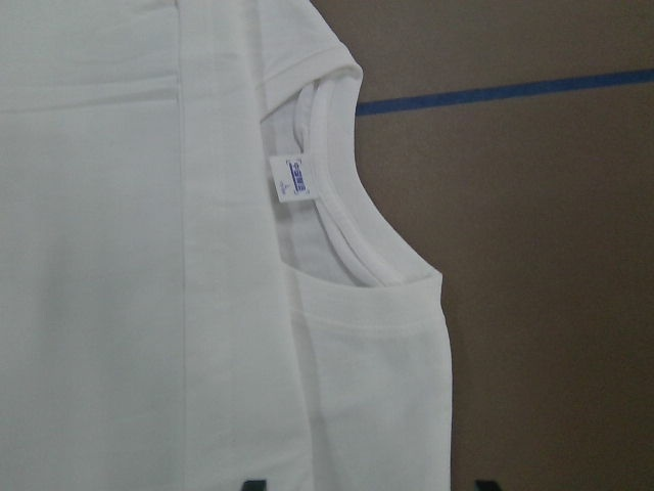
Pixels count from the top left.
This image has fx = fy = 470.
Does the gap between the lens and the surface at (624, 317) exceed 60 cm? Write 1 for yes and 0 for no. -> 0
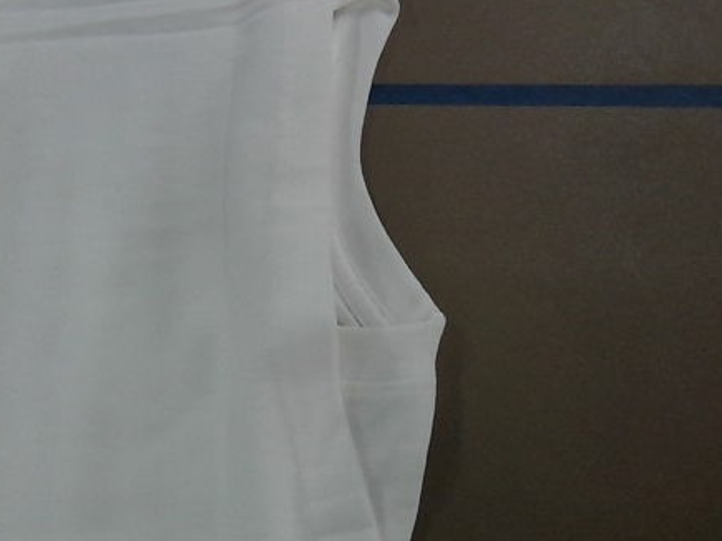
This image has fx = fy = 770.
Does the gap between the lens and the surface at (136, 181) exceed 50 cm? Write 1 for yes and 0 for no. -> 0
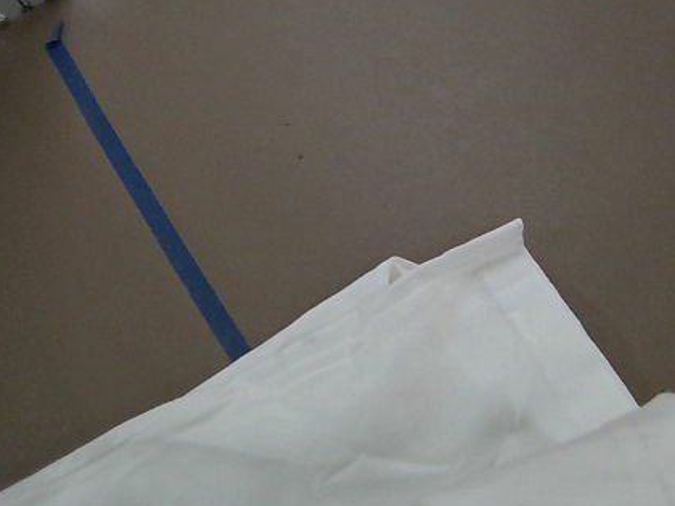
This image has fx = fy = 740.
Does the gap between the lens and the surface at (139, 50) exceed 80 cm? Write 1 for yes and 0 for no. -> 0
